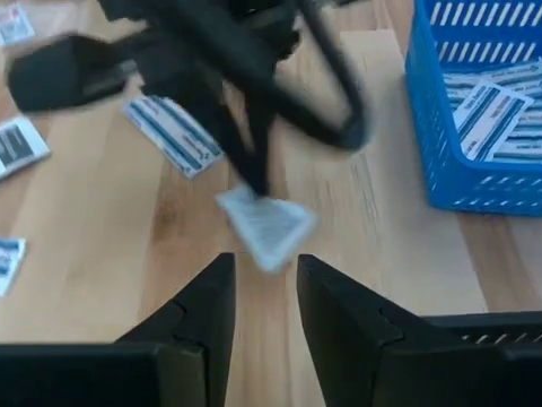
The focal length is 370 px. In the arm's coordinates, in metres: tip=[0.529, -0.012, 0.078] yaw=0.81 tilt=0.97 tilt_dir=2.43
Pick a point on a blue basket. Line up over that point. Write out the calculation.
Blue basket: pixel (478, 34)
Going straight down, the gripper lands at: (266, 340)
Gap right in the image ≈ 0.155 m
Gap up in the image ≈ 0.192 m
Image right, in the arm's axes = (cos(yaw), sin(yaw)) = (cos(0.81), sin(0.81)) = (0.689, 0.724)
Image up, in the arm's axes = (-sin(yaw), cos(yaw)) = (-0.724, 0.689)
Move = gap right × image right + gap up × image up = 0.155 × (0.689, 0.724) + 0.192 × (-0.724, 0.689) = (-0.032, 0.245) m
New position = tip + move = (0.529, -0.012) + (-0.032, 0.245) = (0.497, 0.233) m
Length of the move = √((-0.032)² + 0.245²) = 0.247 m
Lined up already (within 0.02 m)? 0.247 ≥ 0.02, so no
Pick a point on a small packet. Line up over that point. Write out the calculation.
Small packet: pixel (9, 147)
Going straight down, the gripper lands at: (266, 340)
Gap right in the image ≈ -0.173 m
Gap up in the image ≈ 0.131 m
Image right, in the arm's axes = (cos(yaw), sin(yaw)) = (cos(0.81), sin(0.81)) = (0.689, 0.724)
Image up, in the arm's axes = (-sin(yaw), cos(yaw)) = (-0.724, 0.689)
Move = gap right × image right + gap up × image up = -0.173 × (0.689, 0.724) + 0.131 × (-0.724, 0.689) = (-0.214, -0.035) m
New position = tip + move = (0.529, -0.012) + (-0.214, -0.035) = (0.315, -0.047) m
Length of the move = √((-0.214)² + (-0.035)²) = 0.217 m
Lined up already (within 0.02 m)? 0.217 ≥ 0.02, so no
